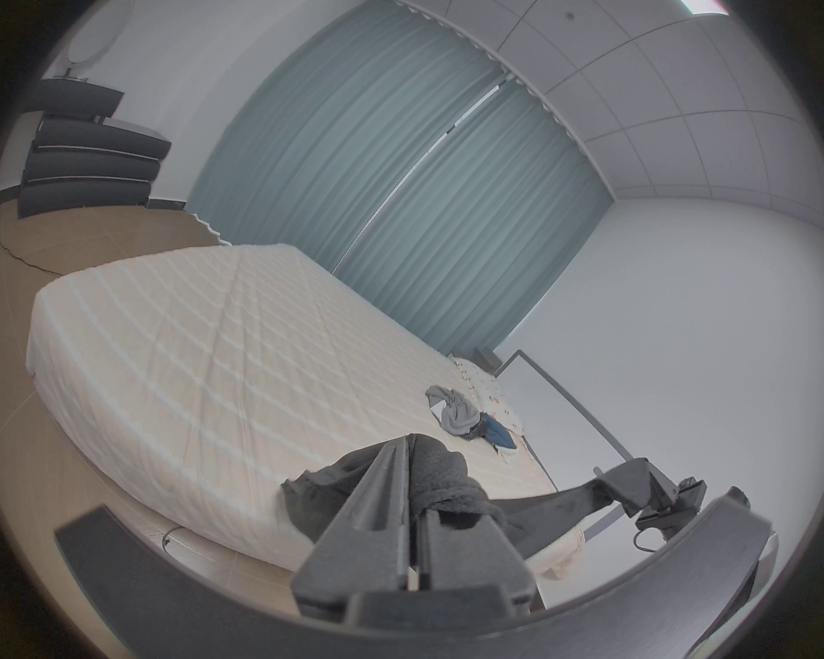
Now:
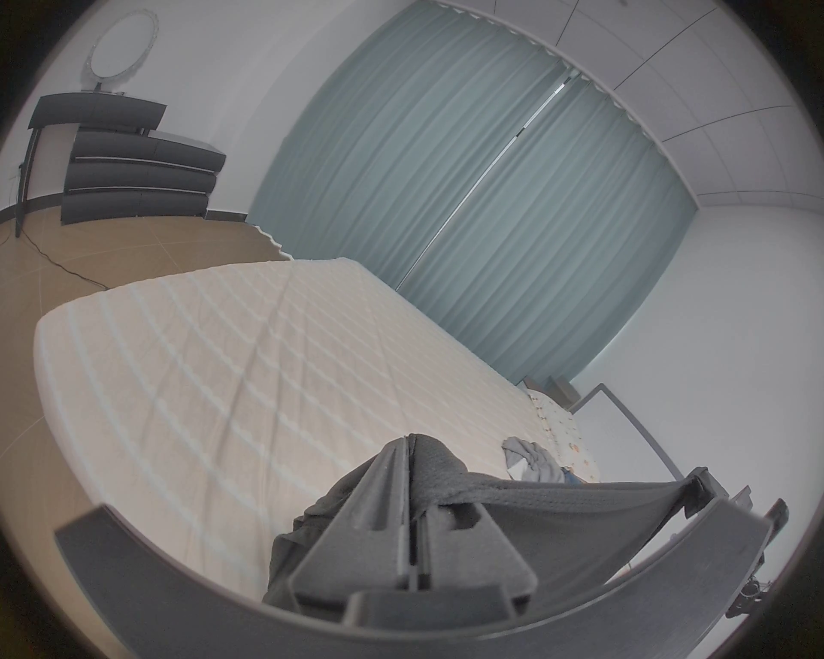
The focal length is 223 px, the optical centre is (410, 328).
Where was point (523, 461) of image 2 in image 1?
[442, 402]
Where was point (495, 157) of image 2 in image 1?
[424, 154]
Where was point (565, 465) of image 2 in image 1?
[487, 412]
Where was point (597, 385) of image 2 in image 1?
[516, 351]
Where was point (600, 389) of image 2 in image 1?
[518, 354]
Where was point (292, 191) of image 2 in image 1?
[232, 179]
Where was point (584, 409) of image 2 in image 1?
[505, 372]
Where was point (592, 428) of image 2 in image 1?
[513, 387]
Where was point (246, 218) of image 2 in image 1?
[185, 206]
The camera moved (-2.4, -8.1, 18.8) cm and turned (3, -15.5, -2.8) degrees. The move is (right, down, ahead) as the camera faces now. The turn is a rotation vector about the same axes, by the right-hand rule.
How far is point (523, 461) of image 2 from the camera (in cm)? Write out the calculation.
Match in image 1: (442, 402)
Lens distortion: too large to triangulate
Depth ~ 63.2 cm
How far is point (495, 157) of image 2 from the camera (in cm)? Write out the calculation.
Match in image 1: (424, 154)
Lens distortion: too large to triangulate
Depth ~ 127.9 cm
